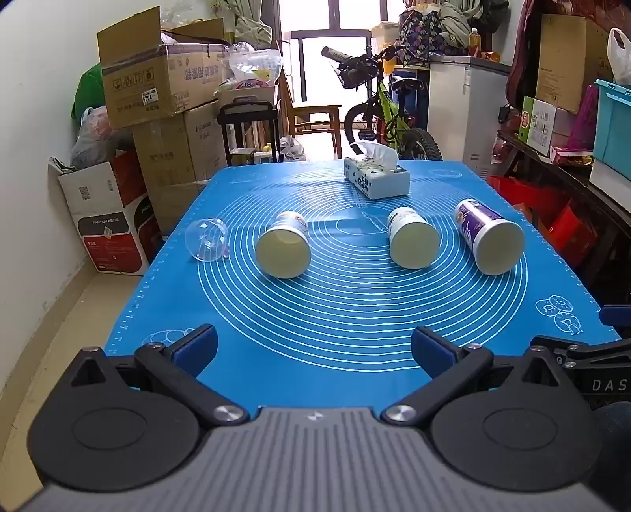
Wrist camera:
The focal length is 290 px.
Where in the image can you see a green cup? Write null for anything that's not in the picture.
null
Where in the image can you see the blue mat? Write null for anything that's not in the picture.
column 355, row 315
